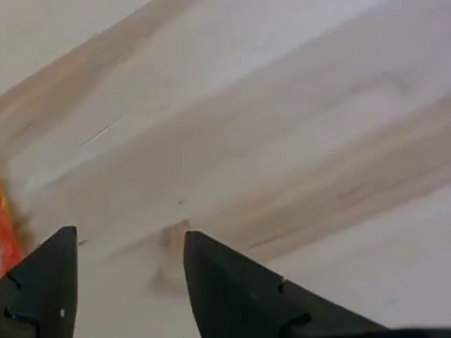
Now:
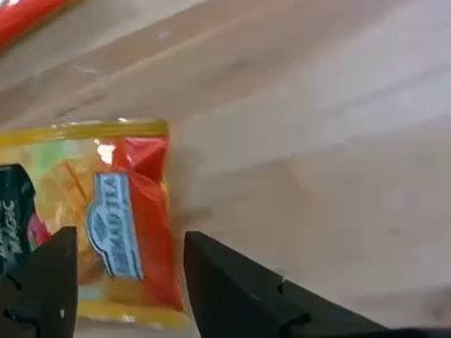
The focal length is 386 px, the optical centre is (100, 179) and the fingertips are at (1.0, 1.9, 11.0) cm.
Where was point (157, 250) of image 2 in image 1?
[5, 243]
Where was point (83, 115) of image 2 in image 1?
out of view
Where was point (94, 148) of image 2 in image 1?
out of view
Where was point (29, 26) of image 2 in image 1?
out of view
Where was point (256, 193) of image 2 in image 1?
[57, 197]
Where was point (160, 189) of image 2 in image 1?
[1, 205]
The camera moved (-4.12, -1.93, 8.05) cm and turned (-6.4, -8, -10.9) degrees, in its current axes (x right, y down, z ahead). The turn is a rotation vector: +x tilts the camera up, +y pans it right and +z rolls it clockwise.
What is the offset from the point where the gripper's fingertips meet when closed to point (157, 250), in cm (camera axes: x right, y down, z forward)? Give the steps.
Same point in image 1: (5, 243)
Lens distortion: small
Corrected for the turn = (5, 243) rotated by (6.4, 8, 10.9) degrees = (55, 185)
Parallax in x = 55 − 157 = -102 px
Pixels from centre = 55 − 100 = -45 px
Depth = (focal length × move right − pixels from centre × move ahead) / parallax = (386 × (-4.12) − (-45) × 8.05) / (-102) = (-1590.32 − (-362.25)) / (-102) = -1228.07 / (-102) = 12.0 cm
Right of the camera = (x − centre x) × depth / focal length = (157 − 100) × 12.0 / 386 = 1.8 cm
Down from the camera = (y − centre y) × depth / focal length = (250 − 179) × 12.0 / 386 = 2.2 cm
From the fingertips = (right, down, depth) − fingertips = (1.8, 2.2, 12.0) − (1.0, 1.9, 11.0) = (0.8, 0.3, 1.0) cm
Is that point where the fingertips would close? maybe
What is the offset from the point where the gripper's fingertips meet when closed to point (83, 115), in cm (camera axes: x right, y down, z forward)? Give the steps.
Same point in image 1: out of view, so can't triangulate
Estimated depth ≈ 12.8 cm
Right of the camera = (x − centre x) × depth / focal length = (83 − 100) × 12.8 / 386 = -0.6 cm
Down from the camera = (y − centre y) × depth / focal length = (115 − 179) × 12.8 / 386 = -2.1 cm
From the fingertips = (right, down, depth) − fingertips = (-0.6, -2.1, 12.8) − (1.0, 1.9, 11.0) = (-1.6, -4.0, 1.8) cm
Is that point where the fingertips would close? no
